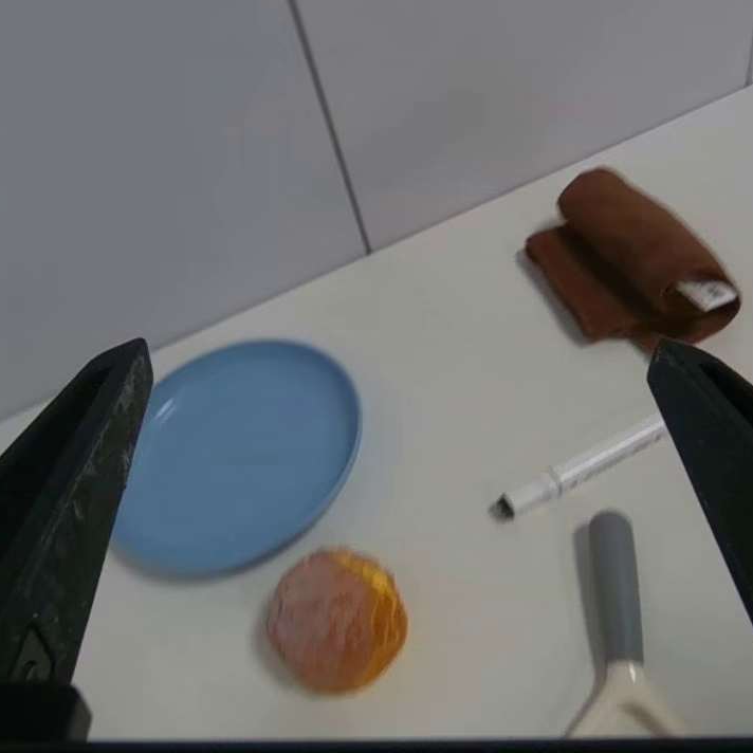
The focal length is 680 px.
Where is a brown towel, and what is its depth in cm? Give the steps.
Position in the image: (616, 259)
Edges: (578, 324), (680, 222)
Apparent size = sqrt((680 - 578)^2 + (324 - 222)^2) = 144 px
Physical size: about 9.6 cm
Depth = focal length * physical size / apparent size = 680 * 9.6 / 144 = 45.3 cm
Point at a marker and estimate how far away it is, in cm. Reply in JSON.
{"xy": [564, 476], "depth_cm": 40.4}
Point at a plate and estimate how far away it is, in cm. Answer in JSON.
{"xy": [249, 437], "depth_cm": 51.2}
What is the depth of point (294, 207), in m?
0.581
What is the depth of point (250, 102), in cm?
51.1
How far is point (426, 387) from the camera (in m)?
0.502
